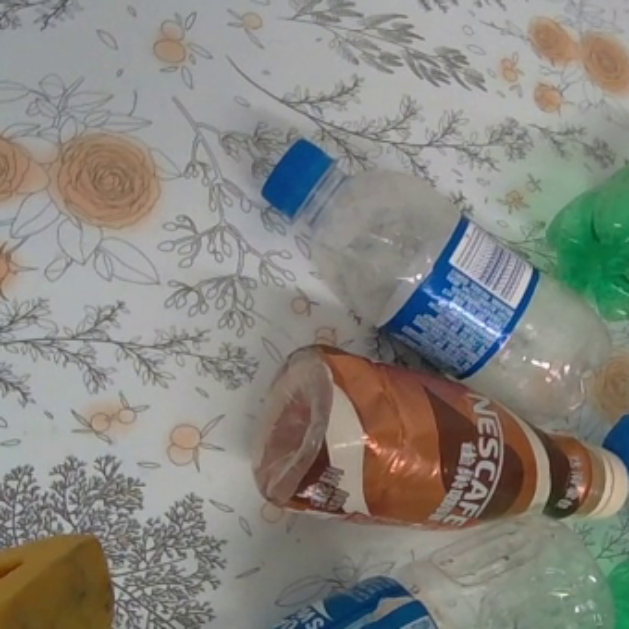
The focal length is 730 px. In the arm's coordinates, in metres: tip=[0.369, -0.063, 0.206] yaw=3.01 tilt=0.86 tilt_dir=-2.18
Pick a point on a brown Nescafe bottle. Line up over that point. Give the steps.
Brown Nescafe bottle: pixel (428, 452)
Spot straight below the gripper: (178, 538)
Error right in the picture ≈ 0.072 m
Error up in the picture ≈ 0.029 m
Picture right, in the arm's axes = (cos(yaw), sin(yaw)) = (cos(3.01), sin(3.01)) = (-0.991, 0.131)
Picture up, in the arm's axes = (-sin(yaw), cos(yaw)) = (-0.131, -0.991)
Move = error right × picture right + error up × picture up = 0.072 × (-0.991, 0.131) + 0.029 × (-0.131, -0.991) = (-0.075, -0.019) m
Target = tip + move = (0.369, -0.063) + (-0.075, -0.019) = (0.294, -0.082) m
Length of the move = √((-0.075)² + (-0.019)²) = 0.077 m
Lined up before the move (within 0.02 m)? 0.077 ≥ 0.02, so no
